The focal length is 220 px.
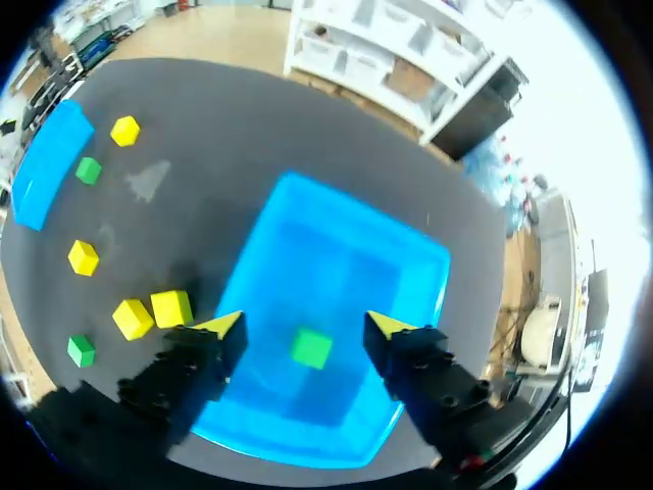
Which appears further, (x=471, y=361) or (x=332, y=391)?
(x=471, y=361)

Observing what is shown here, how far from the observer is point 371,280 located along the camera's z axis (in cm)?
22.1

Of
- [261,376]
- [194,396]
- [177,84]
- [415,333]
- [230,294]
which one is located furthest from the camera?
[177,84]

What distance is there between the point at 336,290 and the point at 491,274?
28.7cm

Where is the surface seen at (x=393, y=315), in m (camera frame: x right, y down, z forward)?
(0.086, 0.084, 0.212)

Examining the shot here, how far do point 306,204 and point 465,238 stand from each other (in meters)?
0.263

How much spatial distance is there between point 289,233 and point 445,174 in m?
0.275

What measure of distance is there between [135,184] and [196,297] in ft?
0.565

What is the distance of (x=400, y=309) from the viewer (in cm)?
20.5

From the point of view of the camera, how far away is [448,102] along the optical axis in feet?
3.218

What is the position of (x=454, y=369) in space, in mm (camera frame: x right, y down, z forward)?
(50, 46, 54)

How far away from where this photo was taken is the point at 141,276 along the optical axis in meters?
0.182

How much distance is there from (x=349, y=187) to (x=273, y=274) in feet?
0.439

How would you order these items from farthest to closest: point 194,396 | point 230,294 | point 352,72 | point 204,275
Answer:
point 352,72, point 204,275, point 230,294, point 194,396

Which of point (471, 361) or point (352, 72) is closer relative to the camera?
point (471, 361)

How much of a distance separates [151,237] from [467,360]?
460 millimetres

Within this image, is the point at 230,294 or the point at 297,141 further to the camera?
the point at 297,141

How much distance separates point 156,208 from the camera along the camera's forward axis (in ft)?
0.664

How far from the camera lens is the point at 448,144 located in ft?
4.039

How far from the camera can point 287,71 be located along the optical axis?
3.874 feet

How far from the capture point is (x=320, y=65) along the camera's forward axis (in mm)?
1071

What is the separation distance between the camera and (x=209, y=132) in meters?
0.237

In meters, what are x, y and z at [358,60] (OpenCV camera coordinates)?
(0.268, -1.060, 0.941)
